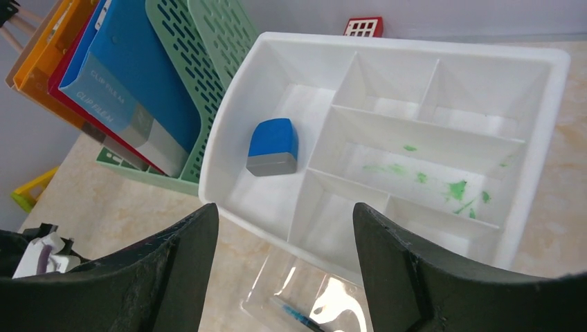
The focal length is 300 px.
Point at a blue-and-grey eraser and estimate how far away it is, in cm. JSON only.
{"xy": [272, 160], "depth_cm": 26.6}
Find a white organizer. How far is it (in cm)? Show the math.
Location: (422, 117)
Edge pixels: (206, 151), (540, 172)
Span in pixels = sqrt((540 - 206)**2 + (172 - 151)**2) = 335 px
Physical span ~ 23.3 cm
Distance = focal length * physical span / span in pixels = 300 * 23.3 / 335 = 20.9 cm
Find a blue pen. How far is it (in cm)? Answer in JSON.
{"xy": [294, 311], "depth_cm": 41.7}
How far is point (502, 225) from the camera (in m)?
0.16
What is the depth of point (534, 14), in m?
0.46
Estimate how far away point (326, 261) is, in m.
0.22
